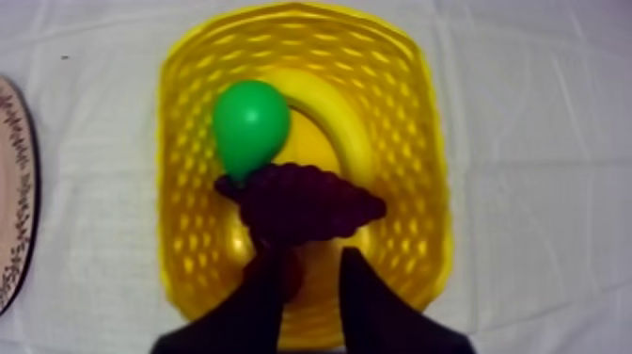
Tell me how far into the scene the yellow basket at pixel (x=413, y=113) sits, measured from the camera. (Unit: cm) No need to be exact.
About 25 cm from the camera.
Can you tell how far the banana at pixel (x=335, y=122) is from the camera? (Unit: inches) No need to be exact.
The camera is 11 in from the banana at pixel (x=335, y=122).
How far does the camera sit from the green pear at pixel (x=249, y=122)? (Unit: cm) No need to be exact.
It's about 24 cm away.
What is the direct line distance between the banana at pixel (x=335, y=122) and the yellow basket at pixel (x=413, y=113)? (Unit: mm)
Approximately 67 mm.
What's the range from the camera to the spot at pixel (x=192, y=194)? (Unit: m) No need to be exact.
0.24 m or so.
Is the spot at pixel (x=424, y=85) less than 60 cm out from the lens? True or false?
True.
